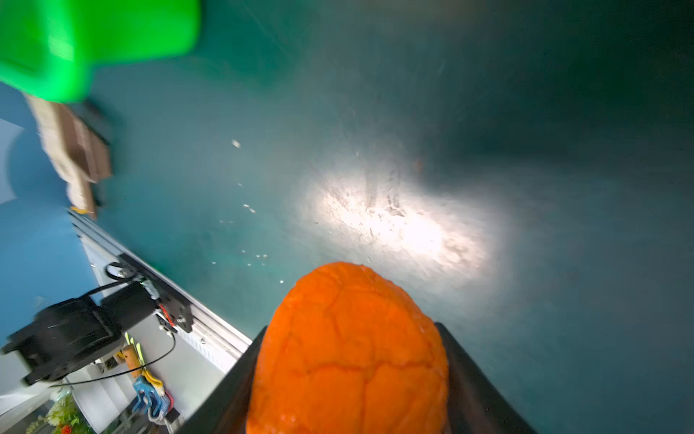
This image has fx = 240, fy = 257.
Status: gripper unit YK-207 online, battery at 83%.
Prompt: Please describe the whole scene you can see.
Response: A rounded orange item with a creased surface is held in dark gripper fingers above a dark green tabletop, which has a bright glare and a few pale specks on it. A bright green plastic item sits at one corner of the view. Beyond the table edge there is a black device with cables and some tools.

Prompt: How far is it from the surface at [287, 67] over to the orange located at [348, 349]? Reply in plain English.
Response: Just about 18.1 centimeters.

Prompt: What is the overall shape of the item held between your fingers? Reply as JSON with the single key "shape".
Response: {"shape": "rounded"}

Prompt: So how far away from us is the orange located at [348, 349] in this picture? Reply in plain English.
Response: 6.4 centimeters from the camera.

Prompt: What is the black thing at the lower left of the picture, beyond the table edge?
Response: A black device with cables

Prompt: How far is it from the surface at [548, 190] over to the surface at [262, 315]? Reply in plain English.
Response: It comes to 31.1 centimeters.

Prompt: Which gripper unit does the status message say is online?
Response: The gripper unit that is online is YK-207.

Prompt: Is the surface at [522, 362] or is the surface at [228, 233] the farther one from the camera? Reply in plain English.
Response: It's the surface at [228, 233].

